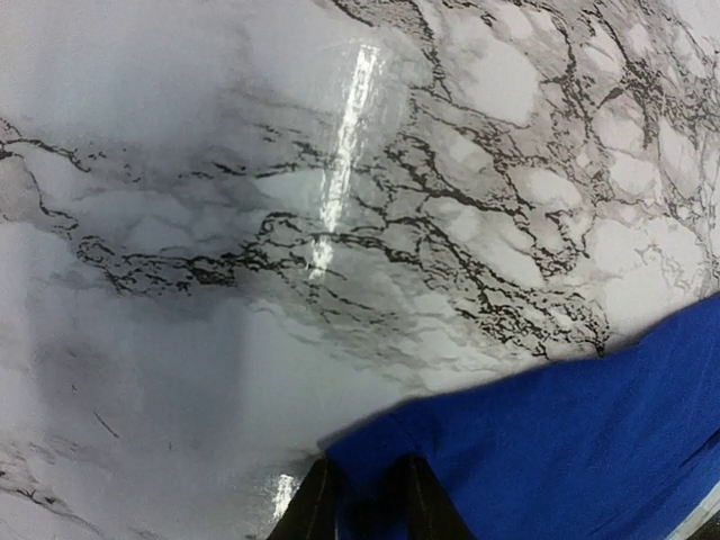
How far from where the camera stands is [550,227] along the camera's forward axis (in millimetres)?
94

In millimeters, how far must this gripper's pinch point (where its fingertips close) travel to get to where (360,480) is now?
4

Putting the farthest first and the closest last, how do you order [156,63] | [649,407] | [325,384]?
[649,407] > [325,384] > [156,63]

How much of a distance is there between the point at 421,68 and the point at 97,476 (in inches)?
5.24

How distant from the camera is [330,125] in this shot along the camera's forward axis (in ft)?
0.239

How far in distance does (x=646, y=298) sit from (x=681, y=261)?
0.028 meters

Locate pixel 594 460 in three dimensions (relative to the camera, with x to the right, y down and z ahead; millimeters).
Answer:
(93, 75, 124)

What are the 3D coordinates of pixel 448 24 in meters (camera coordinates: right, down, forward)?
(0.019, -0.059, 0.073)

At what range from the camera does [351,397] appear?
90 mm

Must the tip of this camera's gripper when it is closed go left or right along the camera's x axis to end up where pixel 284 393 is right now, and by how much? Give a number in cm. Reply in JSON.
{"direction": "left", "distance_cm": 2.1}

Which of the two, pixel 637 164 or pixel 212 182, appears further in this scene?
pixel 637 164

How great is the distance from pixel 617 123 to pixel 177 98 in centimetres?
11.9

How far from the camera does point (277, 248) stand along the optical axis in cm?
7.7

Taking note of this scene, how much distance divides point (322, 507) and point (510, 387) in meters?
0.062

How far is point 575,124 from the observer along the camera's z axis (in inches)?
3.49

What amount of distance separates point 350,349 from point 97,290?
5.9cm

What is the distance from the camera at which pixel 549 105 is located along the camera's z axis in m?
0.085

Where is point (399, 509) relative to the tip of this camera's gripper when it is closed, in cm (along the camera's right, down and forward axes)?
(0.9, 1.7, 0.8)

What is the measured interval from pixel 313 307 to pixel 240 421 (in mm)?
34

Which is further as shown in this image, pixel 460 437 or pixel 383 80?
pixel 460 437

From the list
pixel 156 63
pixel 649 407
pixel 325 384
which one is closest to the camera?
pixel 156 63

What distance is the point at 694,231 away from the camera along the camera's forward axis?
11.8 cm

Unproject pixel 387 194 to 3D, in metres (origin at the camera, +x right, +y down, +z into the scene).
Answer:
(0.004, -0.018, 0.080)

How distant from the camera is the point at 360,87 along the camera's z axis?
7.2 cm

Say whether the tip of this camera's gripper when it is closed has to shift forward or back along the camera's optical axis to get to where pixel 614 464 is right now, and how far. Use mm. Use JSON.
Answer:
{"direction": "forward", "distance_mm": 38}

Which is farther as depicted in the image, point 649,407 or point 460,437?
point 649,407

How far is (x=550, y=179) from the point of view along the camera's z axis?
0.297 ft
